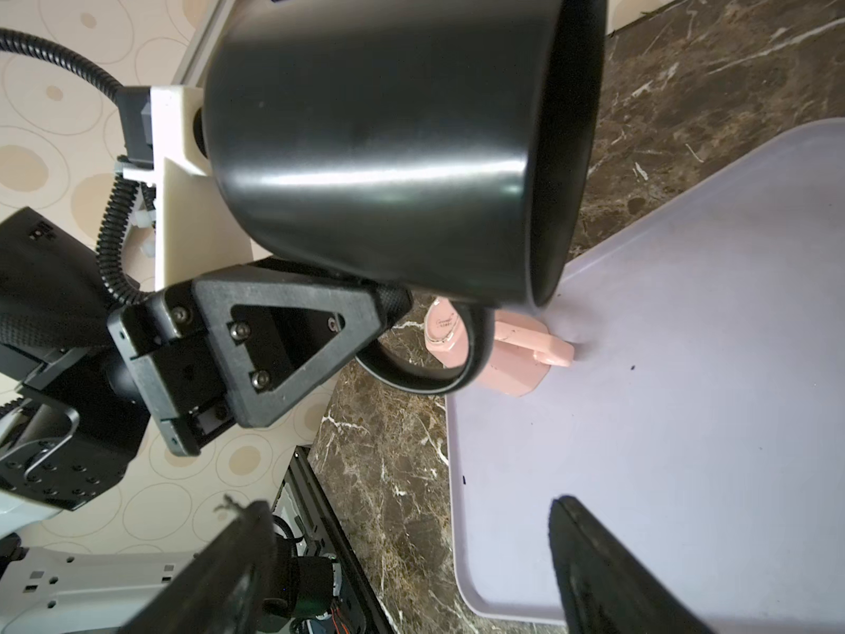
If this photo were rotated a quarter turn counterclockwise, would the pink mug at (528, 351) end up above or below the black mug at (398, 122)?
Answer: above
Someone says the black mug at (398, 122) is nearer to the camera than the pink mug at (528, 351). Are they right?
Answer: yes
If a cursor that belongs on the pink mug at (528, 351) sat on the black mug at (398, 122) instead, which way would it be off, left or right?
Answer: left
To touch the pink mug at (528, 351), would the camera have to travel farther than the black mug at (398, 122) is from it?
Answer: yes
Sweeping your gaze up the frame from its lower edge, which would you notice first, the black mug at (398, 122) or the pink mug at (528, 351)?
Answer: the pink mug
